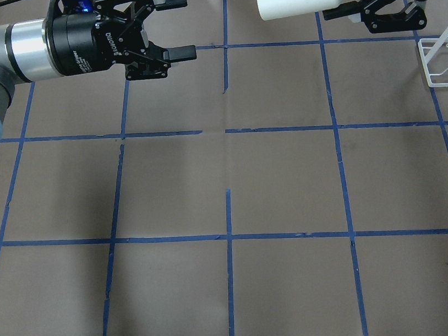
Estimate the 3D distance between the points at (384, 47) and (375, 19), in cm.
59.2
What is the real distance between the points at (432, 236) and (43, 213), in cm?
80.6
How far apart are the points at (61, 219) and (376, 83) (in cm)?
77.5
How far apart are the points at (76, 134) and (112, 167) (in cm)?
12.6
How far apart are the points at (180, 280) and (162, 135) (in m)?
0.318
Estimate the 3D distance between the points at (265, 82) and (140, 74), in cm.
45.7
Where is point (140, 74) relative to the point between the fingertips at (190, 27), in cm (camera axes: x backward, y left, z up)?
-4.7, 7.4, -5.3
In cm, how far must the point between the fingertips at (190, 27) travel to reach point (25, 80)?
21.9
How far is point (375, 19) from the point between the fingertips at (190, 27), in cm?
22.2
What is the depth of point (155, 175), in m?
0.851
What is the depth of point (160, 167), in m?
0.859
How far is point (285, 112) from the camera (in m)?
0.899
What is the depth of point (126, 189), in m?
0.839
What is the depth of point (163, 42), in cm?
99.5
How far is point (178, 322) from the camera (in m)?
0.722
